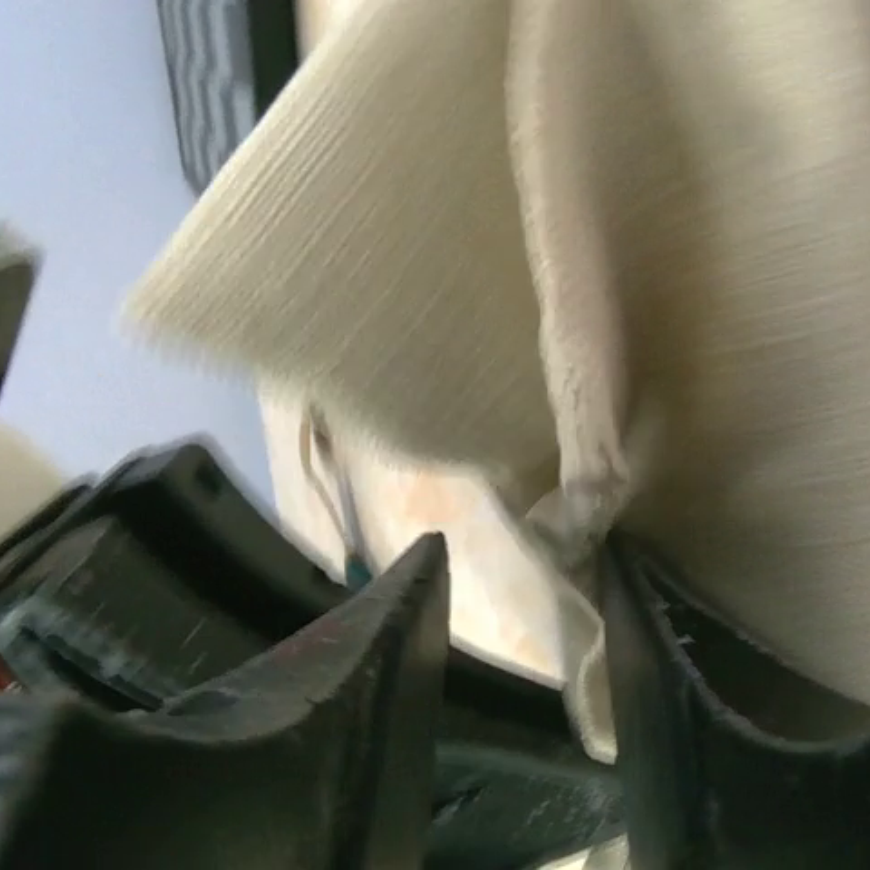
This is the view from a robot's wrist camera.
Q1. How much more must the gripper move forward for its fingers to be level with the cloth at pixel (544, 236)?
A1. around 1.4 cm

